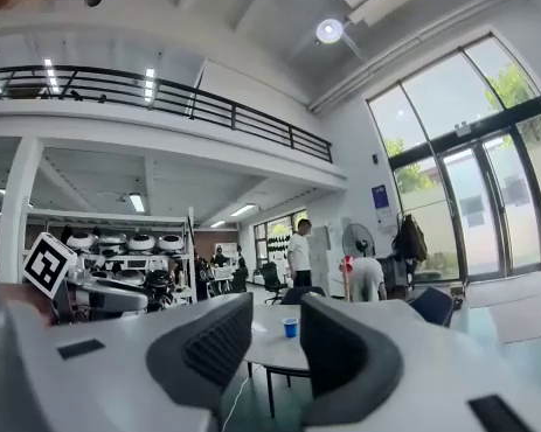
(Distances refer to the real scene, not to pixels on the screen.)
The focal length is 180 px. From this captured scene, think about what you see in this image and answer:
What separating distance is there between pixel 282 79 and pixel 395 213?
13.253 feet

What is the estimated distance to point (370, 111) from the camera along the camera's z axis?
3485mm

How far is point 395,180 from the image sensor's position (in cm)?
315.1

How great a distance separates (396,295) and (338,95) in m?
4.687

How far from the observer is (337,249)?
3.555 m

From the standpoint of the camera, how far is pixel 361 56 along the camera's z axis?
9.288ft

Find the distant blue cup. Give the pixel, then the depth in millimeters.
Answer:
[290,327], 731 millimeters

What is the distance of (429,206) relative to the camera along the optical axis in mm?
2602

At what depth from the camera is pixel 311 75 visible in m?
4.130

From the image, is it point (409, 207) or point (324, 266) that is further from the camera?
point (324, 266)

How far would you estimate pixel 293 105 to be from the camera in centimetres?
398.2

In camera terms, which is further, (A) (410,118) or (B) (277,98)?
(B) (277,98)

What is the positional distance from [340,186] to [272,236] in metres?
3.020

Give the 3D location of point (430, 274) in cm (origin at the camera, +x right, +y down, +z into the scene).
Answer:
(300.6, 115.8, 252.6)

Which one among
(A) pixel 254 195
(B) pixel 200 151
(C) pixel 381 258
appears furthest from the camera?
(A) pixel 254 195

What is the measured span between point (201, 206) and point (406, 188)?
5.107 meters

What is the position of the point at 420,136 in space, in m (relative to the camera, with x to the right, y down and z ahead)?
(3.019, -1.601, 2.671)

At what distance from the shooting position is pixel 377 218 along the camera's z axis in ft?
10.557
